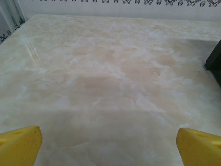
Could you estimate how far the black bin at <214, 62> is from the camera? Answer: 8.9 inches
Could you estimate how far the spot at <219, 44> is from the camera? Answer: 8.7 inches
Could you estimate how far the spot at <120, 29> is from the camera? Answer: 13.8 inches
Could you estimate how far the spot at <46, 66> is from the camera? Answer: 9.8 inches
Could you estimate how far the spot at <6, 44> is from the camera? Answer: 11.7 inches
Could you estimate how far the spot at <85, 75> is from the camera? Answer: 9.1 inches
